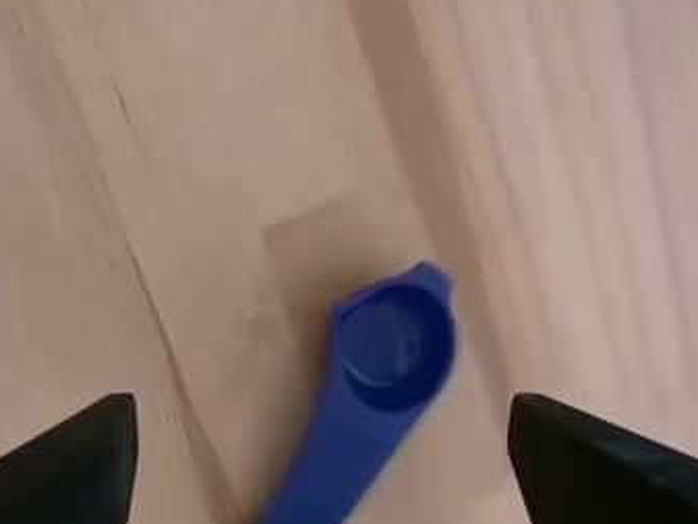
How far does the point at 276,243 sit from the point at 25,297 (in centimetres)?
9.2

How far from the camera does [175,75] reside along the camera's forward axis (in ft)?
0.769

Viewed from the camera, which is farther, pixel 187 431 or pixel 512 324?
pixel 512 324

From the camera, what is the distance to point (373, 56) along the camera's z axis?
0.910 feet

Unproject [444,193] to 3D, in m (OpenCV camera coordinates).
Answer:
(0.040, -0.029, 0.296)

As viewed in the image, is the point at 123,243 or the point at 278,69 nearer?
the point at 123,243

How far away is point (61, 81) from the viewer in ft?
0.702

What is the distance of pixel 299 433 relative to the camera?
10.20 inches

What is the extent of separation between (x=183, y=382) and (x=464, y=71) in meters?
0.178

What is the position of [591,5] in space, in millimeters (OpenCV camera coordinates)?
(115, -122, 343)

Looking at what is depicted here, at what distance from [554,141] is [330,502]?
0.196 meters

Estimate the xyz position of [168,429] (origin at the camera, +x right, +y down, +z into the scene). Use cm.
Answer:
(-6.5, 6.0, 23.2)

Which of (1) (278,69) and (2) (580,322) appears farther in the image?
(2) (580,322)

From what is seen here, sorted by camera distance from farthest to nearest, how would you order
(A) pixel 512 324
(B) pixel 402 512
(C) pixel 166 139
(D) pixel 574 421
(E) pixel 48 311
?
1. (A) pixel 512 324
2. (B) pixel 402 512
3. (C) pixel 166 139
4. (E) pixel 48 311
5. (D) pixel 574 421

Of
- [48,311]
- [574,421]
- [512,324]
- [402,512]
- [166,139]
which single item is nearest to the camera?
[574,421]

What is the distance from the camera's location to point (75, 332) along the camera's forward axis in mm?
215

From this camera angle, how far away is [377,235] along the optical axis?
27.9 centimetres

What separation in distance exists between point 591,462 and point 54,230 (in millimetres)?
182

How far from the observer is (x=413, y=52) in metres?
0.287

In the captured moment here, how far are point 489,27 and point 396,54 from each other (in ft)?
0.173

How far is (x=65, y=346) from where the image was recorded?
0.699ft

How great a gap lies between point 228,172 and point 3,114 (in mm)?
78

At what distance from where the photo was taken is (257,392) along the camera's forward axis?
0.250 m
